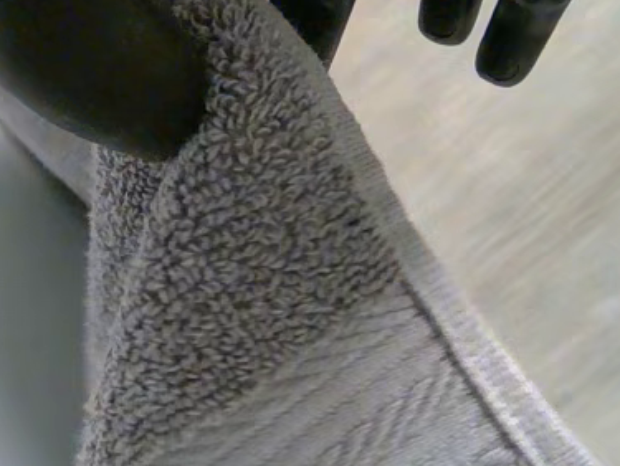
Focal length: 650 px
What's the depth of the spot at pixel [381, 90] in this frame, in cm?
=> Approximately 76.2 cm
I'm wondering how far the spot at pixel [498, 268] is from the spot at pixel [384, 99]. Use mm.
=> Approximately 238 mm
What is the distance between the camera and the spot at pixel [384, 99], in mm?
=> Approximately 756 mm
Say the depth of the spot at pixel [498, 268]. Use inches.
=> Approximately 25.4 in
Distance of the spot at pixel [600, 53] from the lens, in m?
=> Approximately 0.644 m
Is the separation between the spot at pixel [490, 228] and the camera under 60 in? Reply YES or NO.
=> YES
